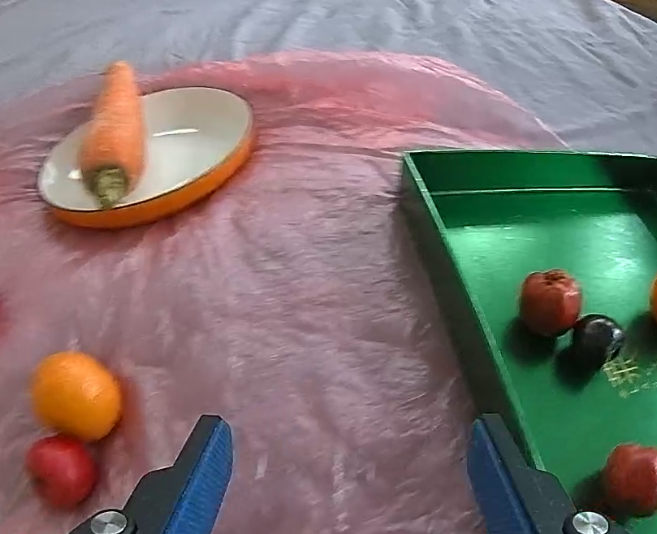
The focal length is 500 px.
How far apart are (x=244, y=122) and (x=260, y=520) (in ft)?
0.909

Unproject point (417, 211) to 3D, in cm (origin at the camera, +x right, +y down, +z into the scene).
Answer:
(4.9, -3.1, 27.1)

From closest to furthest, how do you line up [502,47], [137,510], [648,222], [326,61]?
1. [137,510]
2. [648,222]
3. [326,61]
4. [502,47]

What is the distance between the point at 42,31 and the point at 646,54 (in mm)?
855

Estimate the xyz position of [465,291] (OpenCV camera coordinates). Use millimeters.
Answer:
(61, 11, 216)

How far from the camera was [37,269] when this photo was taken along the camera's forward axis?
285 millimetres

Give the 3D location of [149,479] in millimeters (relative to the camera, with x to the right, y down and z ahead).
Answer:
(-36, 42, 88)

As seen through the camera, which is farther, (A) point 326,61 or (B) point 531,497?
(A) point 326,61

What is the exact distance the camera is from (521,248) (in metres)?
0.284

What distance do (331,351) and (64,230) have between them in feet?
0.709

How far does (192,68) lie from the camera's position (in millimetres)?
412

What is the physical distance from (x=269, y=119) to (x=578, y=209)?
9.52 inches

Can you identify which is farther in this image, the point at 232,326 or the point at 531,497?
the point at 232,326

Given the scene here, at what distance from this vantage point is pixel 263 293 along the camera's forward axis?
0.835 feet

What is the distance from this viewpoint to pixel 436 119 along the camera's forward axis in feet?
1.192

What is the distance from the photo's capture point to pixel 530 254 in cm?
28.0

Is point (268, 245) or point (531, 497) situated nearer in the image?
point (531, 497)

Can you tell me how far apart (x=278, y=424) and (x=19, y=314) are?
17.7cm

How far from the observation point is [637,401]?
211mm

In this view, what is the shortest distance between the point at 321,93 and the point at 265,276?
0.193m

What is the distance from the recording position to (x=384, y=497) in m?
0.182

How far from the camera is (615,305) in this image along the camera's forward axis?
10.01 inches

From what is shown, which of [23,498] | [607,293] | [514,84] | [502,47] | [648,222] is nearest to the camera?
[23,498]
